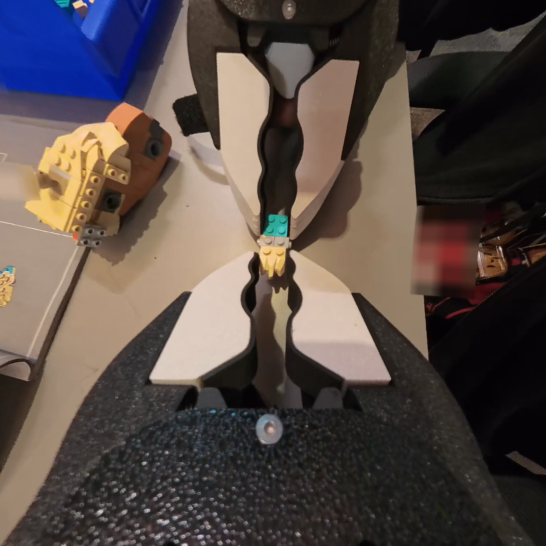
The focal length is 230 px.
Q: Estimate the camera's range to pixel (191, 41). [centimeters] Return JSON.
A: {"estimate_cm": 10.7}
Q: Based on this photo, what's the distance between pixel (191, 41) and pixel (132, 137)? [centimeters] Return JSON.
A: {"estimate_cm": 7.6}
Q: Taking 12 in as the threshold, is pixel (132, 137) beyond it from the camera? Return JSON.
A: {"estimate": false}
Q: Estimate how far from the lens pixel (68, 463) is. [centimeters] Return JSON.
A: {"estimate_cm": 4.7}
